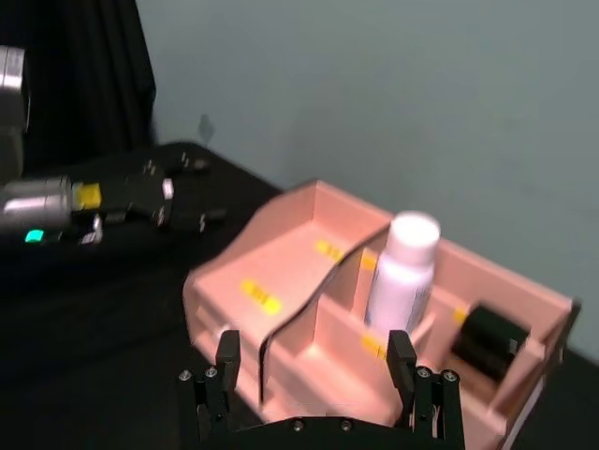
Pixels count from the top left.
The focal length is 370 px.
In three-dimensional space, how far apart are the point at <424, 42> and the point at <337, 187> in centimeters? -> Roughly 24.9 cm.
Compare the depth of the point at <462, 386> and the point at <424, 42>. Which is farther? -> The point at <424, 42>.
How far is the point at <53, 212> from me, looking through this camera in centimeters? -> Roughly 34.5 cm.
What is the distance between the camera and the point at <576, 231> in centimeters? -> Roughly 38.5 cm.
